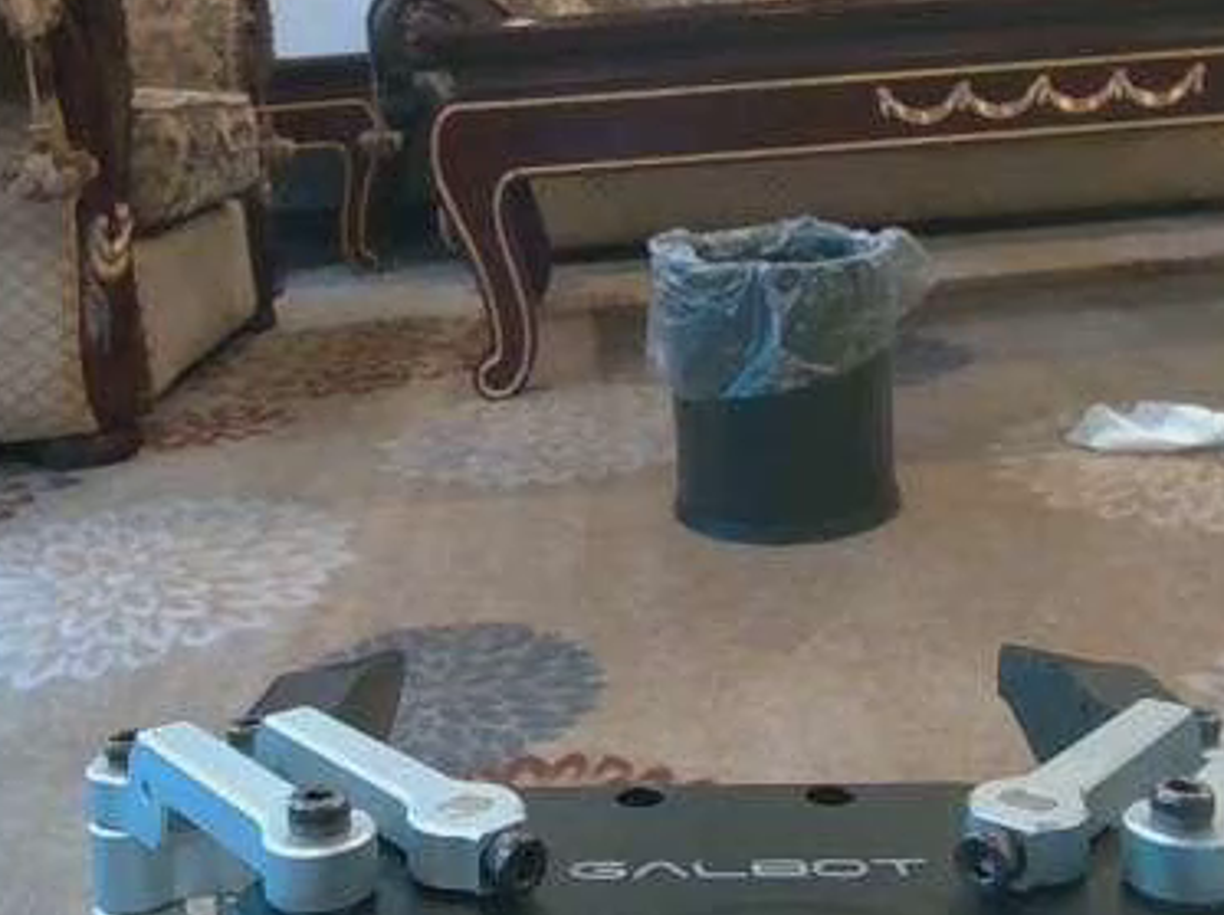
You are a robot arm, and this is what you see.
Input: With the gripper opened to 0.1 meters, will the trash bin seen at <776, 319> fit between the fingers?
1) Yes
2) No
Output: 2)
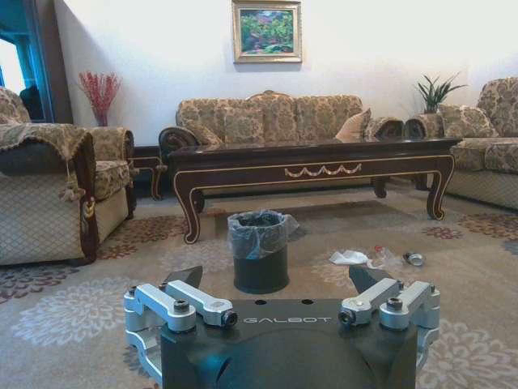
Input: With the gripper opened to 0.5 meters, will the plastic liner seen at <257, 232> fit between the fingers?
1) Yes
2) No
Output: 1)
